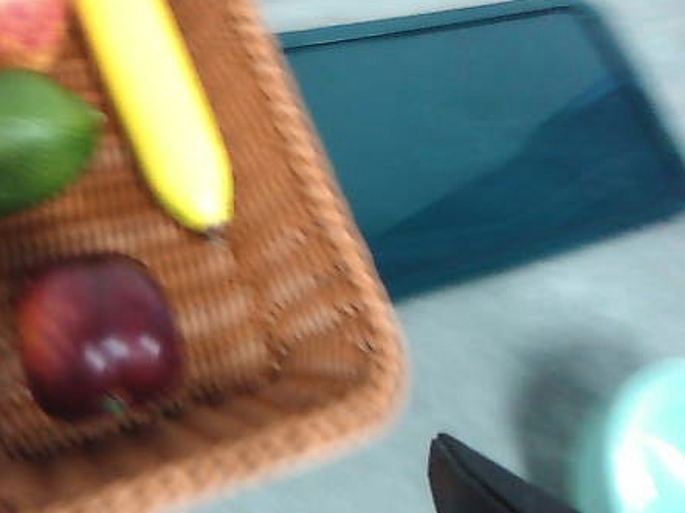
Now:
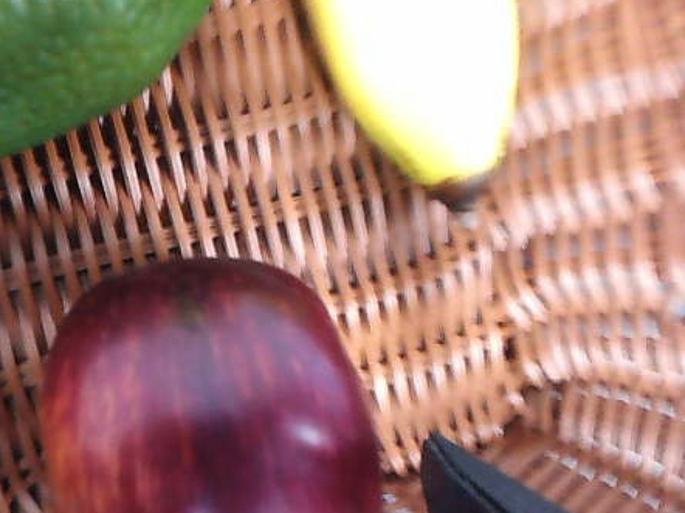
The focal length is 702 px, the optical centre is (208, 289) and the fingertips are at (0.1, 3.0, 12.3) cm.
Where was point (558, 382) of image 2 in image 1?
[291, 347]
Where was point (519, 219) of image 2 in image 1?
[259, 264]
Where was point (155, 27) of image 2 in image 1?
[67, 156]
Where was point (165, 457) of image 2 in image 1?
[79, 323]
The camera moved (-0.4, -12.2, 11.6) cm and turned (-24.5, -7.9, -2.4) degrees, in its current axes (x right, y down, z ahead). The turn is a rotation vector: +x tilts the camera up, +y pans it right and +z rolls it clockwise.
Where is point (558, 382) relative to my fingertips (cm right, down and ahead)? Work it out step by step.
In image 1: (291, 347)
Lens distortion: small
With the camera's turn undone = (291, 347) rotated by (24.5, 7.9, 2.4) degrees = (405, 40)
Shift in y = 40 - 382 = -342 px
Pixels from centre = 40 - 289 = -249 px
Depth = (focal length × move down - pixels from centre × move ahead) / shift = (702 × (-12.2) - (-249) × 11.6) / (-342) = (-8564.4 - (-2888.4)) / (-342) = -5676 / (-342) = 16.6 cm
Right of the camera = (x - centre x) × depth / focal length = (558 - 208) × 16.6 / 702 = 8.3 cm
Down from the camera = (y - centre y) × depth / focal length = (382 - 289) × 16.6 / 702 = 2.2 cm
Offset = (right, down, depth) - fingertips = (8.3, 2.2, 16.6) - (0.1, 3.0, 12.3) = (8.2, -0.8, 4.3) cm
Would the fingertips close on that exact spot? no
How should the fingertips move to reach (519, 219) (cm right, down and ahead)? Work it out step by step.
In image 1: (259, 264)
Lens distortion: small
With the camera's turn undone = (259, 264) rotated by (24.5, 7.9, 2.4) degrees = (380, -61)
Shift in y = -61 - 219 = -280 px
Pixels from centre = -61 - 289 = -350 px
Depth = (focal length × move down - pixels from centre × move ahead) / shift = (702 × (-12.2) - (-350) × 11.6) / (-280) = (-8564.4 - (-4060)) / (-280) = -4504.4 / (-280) = 16.1 cm
Right of the camera = (x - centre x) × depth / focal length = (519 - 208) × 16.1 / 702 = 7.1 cm
Down from the camera = (y - centre y) × depth / focal length = (219 - 289) × 16.1 / 702 = -1.6 cm
Offset = (right, down, depth) - fingertips = (7.1, -1.6, 16.1) - (0.1, 3.0, 12.3) = (7.0, -4.6, 3.8) cm
Would the fingertips close on that exact spot? no
